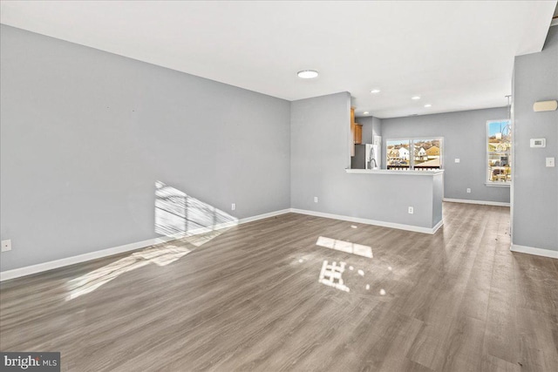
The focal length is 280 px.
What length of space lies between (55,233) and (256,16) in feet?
10.6

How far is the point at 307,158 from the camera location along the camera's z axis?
20.4ft

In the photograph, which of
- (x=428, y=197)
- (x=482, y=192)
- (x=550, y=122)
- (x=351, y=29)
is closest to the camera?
(x=351, y=29)

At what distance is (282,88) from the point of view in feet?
17.3

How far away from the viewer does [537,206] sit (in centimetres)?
354

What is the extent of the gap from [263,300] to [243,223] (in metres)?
3.03

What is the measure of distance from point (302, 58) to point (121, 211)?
3.17m

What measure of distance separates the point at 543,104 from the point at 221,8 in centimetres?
394

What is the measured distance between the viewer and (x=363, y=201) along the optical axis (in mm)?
5469

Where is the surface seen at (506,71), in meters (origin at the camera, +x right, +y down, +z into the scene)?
(3.58, -1.81, 4.36)

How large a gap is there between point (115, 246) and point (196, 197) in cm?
138

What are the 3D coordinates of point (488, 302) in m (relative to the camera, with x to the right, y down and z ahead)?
(1.78, 0.99, 2.36)

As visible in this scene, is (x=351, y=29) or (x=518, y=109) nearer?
(x=351, y=29)

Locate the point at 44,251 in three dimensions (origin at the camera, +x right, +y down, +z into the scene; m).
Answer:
(-2.62, 0.73, 3.09)

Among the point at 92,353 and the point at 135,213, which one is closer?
the point at 92,353

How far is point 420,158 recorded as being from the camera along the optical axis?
878cm

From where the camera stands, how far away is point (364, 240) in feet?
13.9

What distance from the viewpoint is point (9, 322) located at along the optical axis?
210cm

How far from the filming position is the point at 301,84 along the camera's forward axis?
4961mm

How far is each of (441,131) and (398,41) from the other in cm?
609

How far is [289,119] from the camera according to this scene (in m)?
6.44

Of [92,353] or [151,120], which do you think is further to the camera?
[151,120]

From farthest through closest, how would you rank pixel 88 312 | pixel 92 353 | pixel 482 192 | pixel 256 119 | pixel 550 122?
pixel 482 192 → pixel 256 119 → pixel 550 122 → pixel 88 312 → pixel 92 353
